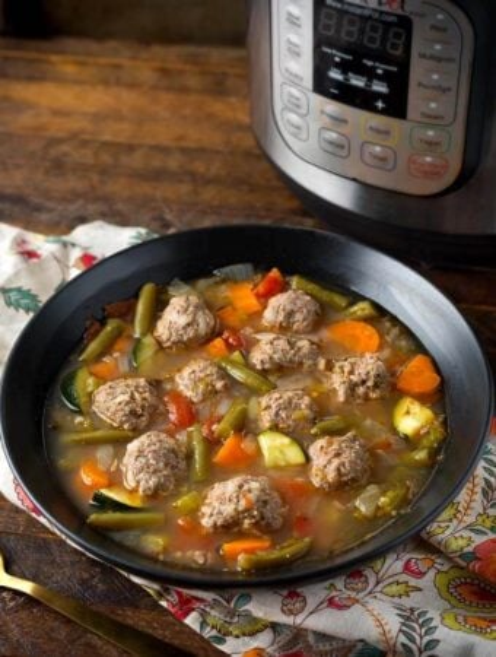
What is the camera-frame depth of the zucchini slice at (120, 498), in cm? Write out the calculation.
Edges: (90, 504), (144, 506)
Real span across the line of sight ~ 2.6 cm
Span in the image = sqrt((144 - 90)**2 + (506 - 504)**2) = 54 px
Focal length ~ 1160 px
Distance from the camera = focal length * real span / span in the image = 1160 * 2.6 / 54 = 55.9 cm
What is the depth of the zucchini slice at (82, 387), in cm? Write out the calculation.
Edges: (79, 367), (79, 412)
Real span across the line of sight ~ 2.4 cm
Span in the image = 412 - 367 = 45 px
Distance from the camera = focal length * real span / span in the image = 1160 * 2.4 / 45 = 61.9 cm
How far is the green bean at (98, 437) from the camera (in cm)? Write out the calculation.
Edges: (61, 438), (135, 434)
Real span across the line of sight ~ 3.7 cm
Span in the image = sqrt((135 - 61)**2 + (438 - 434)**2) = 74 px
Distance from the camera = focal length * real span / span in the image = 1160 * 3.7 / 74 = 58.0 cm
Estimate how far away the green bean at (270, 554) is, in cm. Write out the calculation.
Edges: (237, 566), (311, 545)
Real span across the line of sight ~ 3.5 cm
Span in the image = sqrt((311 - 237)**2 + (566 - 545)**2) = 77 px
Distance from the camera = focal length * real span / span in the image = 1160 * 3.5 / 77 = 52.7 cm
